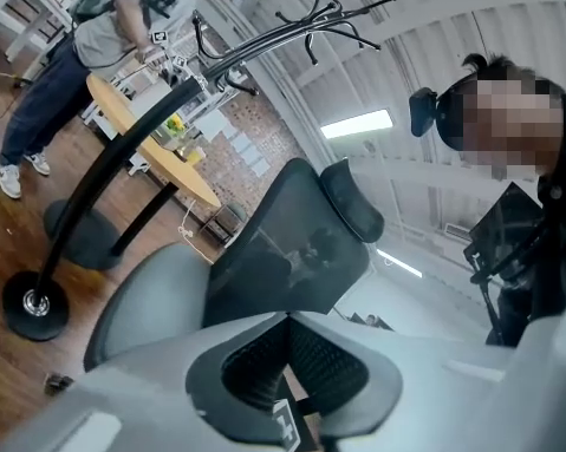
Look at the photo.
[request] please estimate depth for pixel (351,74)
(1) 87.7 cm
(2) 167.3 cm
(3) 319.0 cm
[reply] 2
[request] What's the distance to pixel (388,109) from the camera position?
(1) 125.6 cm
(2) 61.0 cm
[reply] 1
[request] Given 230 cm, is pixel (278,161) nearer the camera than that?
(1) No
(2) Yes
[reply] 1
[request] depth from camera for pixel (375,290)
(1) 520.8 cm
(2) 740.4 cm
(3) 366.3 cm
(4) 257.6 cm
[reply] 3
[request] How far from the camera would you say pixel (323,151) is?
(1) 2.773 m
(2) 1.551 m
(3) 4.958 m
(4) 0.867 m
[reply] 1
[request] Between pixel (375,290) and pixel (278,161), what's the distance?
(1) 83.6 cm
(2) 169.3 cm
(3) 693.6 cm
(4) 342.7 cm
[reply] 4
